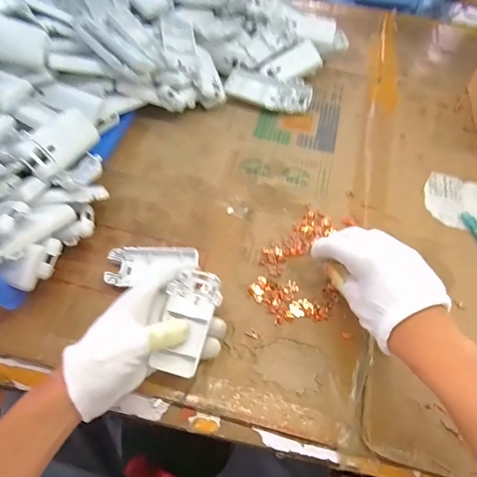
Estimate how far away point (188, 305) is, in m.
0.328
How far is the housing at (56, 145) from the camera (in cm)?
37.8
